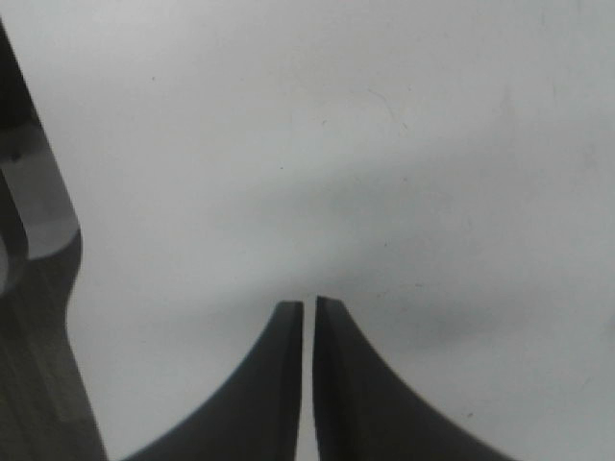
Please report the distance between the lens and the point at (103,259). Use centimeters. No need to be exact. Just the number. 25
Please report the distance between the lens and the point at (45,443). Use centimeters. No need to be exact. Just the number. 120
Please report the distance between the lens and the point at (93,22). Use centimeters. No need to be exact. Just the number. 22
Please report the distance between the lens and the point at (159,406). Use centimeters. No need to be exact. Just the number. 27
